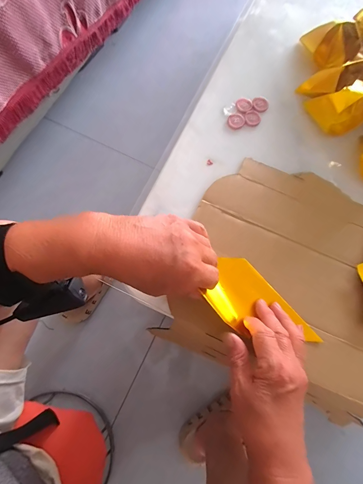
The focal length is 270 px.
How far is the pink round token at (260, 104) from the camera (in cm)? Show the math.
Endpoints: (252, 104), (268, 104)
True size ≈ 2.5 cm
Apparent size = 268 - 252 = 16 px
Distance from the camera = focal length × true size / apparent size = 270 × 2.5 / 16 = 42.2 cm
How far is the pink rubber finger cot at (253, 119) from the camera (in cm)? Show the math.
Endpoints: (252, 110), (252, 127)
True size ≈ 2.6 cm
Apparent size = 127 - 110 = 17 px
Distance from the camera = focal length × true size / apparent size = 270 × 2.6 / 17 = 41.3 cm
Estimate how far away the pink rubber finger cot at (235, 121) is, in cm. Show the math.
Endpoints: (226, 121), (245, 121)
True size ≈ 2.8 cm
Apparent size = 245 - 226 = 19 px
Distance from the camera = focal length × true size / apparent size = 270 × 2.8 / 19 = 39.8 cm
